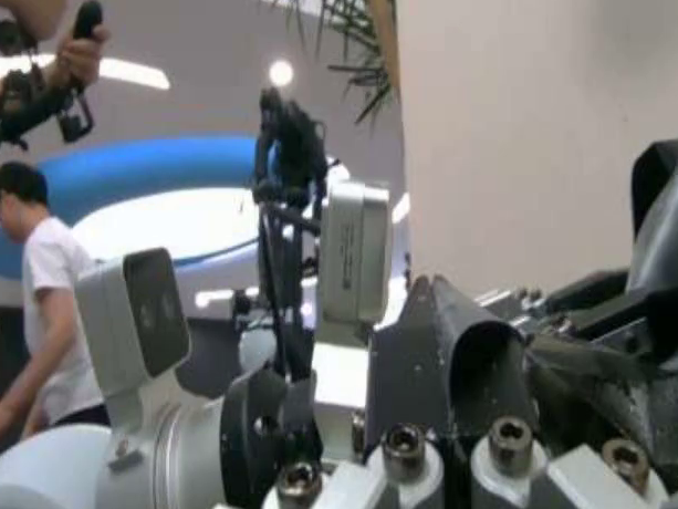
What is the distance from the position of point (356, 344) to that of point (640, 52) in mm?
359

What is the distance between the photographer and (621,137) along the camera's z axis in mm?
437

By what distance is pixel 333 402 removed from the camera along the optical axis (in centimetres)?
19.1

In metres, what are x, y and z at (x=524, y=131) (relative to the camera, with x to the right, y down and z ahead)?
(0.197, -0.098, 0.558)

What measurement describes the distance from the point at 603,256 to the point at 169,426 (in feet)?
1.24

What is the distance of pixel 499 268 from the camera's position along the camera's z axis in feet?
1.93

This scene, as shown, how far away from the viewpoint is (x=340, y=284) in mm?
200

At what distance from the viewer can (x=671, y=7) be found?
1.291 feet

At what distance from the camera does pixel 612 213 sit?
17.43 inches

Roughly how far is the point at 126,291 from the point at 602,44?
0.42 m

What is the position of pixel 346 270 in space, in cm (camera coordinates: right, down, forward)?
(0.3, 0.5, 19.8)

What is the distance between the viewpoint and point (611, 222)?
1.450 feet

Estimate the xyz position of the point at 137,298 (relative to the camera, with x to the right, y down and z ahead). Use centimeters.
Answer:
(-8.3, 1.4, 23.3)

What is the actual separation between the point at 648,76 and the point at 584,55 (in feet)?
0.26

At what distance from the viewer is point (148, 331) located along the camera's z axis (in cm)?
23.2

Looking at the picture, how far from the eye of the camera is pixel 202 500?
20.6cm
